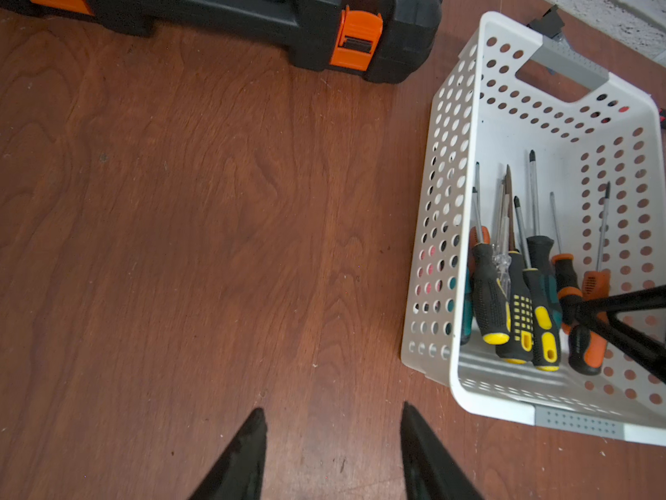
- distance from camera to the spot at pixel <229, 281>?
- Its depth is about 22.6cm.
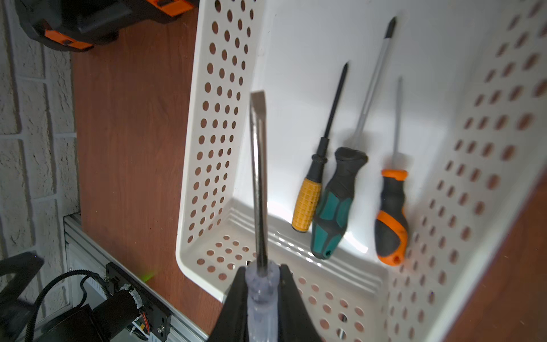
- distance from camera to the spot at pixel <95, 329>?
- Its depth is about 33.9cm.
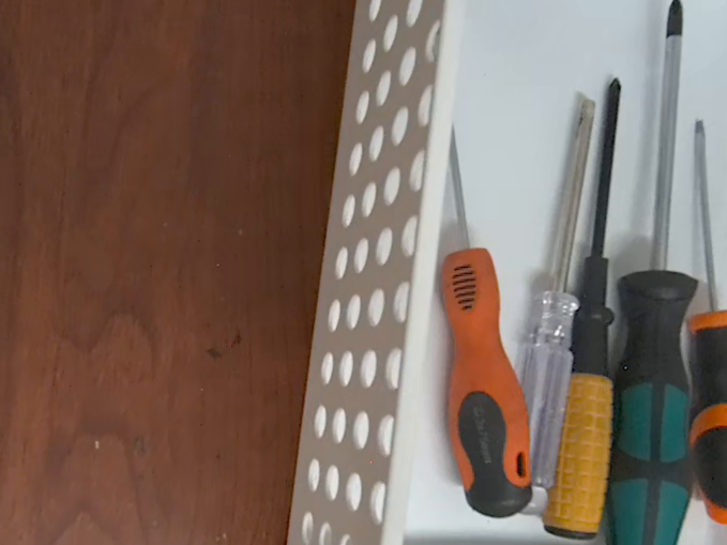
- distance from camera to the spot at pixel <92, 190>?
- Its depth is about 21.3cm.
